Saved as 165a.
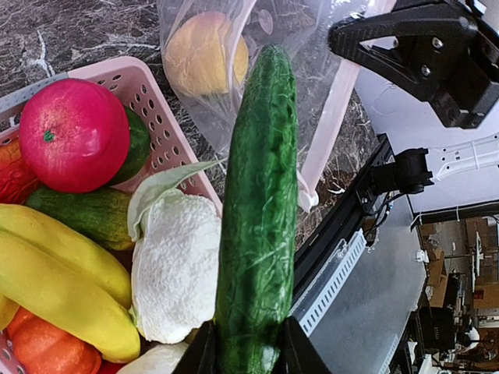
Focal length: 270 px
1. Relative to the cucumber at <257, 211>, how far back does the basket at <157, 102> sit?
The gap is 4.3 inches.
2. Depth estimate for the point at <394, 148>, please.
Estimated at 27.1 inches.
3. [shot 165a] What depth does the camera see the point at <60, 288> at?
I'd estimate 4.4 inches.
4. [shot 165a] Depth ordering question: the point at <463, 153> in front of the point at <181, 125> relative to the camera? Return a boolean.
false
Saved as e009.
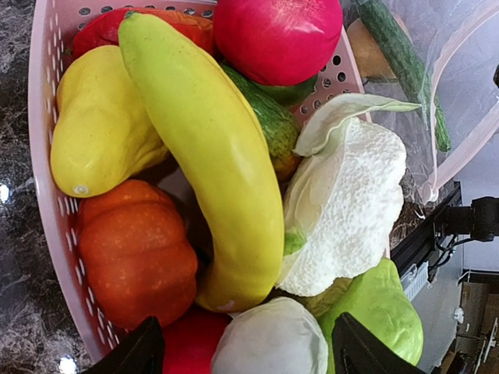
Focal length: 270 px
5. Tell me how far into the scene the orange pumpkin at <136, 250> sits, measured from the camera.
I'd say 4.0 inches.
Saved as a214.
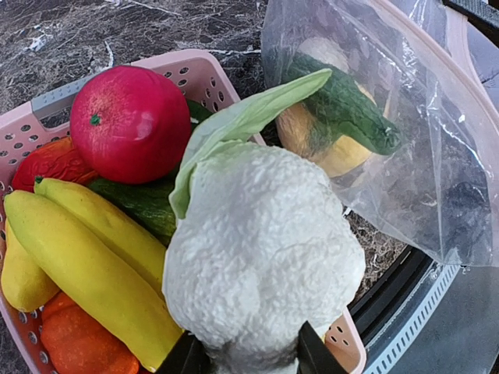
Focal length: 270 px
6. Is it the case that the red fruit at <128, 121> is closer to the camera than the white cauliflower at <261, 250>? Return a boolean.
false
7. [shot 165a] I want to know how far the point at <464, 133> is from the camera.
It's about 20.5 inches away.
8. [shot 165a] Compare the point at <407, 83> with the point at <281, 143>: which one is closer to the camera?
the point at <281, 143>
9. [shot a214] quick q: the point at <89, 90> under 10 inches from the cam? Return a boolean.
true
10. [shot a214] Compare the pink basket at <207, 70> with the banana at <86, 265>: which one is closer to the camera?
Going with the banana.
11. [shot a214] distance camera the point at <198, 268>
The point at <198, 268> sits about 2.8 inches away.
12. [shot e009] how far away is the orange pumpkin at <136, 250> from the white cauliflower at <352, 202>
About 3.8 inches, straight-line.
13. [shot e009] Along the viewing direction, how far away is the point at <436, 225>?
The camera is 17.2 inches from the point at <436, 225>.
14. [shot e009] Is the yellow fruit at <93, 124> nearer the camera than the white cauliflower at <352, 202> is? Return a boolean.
true
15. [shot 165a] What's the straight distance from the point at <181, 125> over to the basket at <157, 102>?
Looks like 3.9 inches.
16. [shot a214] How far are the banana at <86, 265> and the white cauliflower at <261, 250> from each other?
Somewhere around 3.7 inches.
